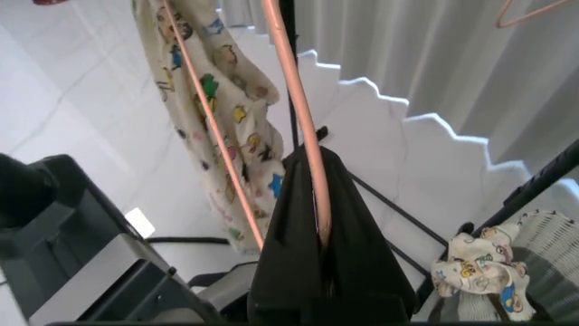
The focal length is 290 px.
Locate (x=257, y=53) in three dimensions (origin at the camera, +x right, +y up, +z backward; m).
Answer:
(-0.182, 0.673, -1.797)

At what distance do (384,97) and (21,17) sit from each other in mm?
2725

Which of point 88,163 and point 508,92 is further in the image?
point 88,163

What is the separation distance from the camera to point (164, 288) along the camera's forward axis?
36.0cm

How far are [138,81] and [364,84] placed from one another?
4.187ft

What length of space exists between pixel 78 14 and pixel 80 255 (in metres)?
2.515

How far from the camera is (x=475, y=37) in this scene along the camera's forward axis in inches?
41.08

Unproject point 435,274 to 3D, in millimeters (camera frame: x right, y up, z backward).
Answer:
(335, -252, -648)

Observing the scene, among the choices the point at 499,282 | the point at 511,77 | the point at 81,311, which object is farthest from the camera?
the point at 511,77

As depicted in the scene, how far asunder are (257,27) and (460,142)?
53.54 inches

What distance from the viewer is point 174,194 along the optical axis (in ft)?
4.094

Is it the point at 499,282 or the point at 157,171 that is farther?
the point at 157,171

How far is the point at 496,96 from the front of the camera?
1.106m

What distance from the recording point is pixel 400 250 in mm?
1062

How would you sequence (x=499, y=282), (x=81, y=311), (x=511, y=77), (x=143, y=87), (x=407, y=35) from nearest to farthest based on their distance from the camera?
(x=81, y=311)
(x=499, y=282)
(x=511, y=77)
(x=407, y=35)
(x=143, y=87)

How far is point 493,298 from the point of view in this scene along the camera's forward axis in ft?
1.697

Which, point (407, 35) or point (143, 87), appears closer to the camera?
point (407, 35)

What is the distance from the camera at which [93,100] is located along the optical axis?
161.0 cm

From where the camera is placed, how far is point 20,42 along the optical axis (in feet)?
6.583

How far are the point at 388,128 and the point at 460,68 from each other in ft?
1.247

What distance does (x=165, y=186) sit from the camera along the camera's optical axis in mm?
1271

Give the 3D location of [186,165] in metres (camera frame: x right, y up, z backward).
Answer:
(-0.457, -0.011, -1.330)

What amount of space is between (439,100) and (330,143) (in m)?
0.527
